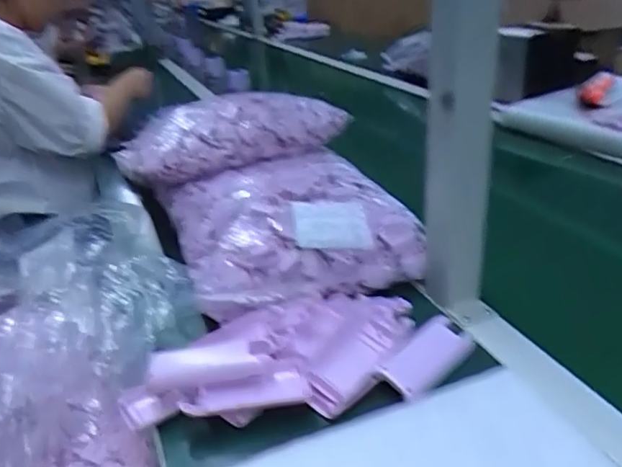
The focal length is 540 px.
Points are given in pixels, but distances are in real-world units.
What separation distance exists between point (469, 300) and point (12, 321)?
20.84 inches

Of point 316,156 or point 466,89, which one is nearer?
point 466,89

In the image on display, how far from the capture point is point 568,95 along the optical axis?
103.4 centimetres

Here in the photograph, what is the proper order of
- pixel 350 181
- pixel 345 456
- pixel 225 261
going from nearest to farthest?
pixel 345 456, pixel 225 261, pixel 350 181

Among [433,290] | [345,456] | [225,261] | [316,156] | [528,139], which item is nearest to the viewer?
[345,456]

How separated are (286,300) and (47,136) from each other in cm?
69.7

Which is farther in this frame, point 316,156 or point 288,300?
point 316,156

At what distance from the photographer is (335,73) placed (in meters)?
1.567

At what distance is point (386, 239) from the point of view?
1.920 feet

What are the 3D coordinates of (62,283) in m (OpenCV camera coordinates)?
(-0.327, 0.066, 0.707)

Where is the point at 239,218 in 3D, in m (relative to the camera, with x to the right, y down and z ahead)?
(-0.074, -0.016, 0.557)

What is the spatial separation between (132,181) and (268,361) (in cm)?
55.6

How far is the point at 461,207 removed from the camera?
1.709 feet

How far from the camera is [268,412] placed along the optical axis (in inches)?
17.34

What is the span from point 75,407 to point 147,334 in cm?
14.9

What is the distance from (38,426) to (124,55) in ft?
4.635

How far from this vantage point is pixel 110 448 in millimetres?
545

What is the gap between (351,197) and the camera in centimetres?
61.8

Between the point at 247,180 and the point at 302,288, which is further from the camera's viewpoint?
the point at 247,180

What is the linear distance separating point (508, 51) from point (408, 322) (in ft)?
2.114

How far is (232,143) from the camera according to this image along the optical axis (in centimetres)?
67.9

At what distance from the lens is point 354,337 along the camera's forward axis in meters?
0.504

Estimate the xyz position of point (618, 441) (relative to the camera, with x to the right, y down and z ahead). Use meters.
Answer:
(0.221, 0.149, 0.401)
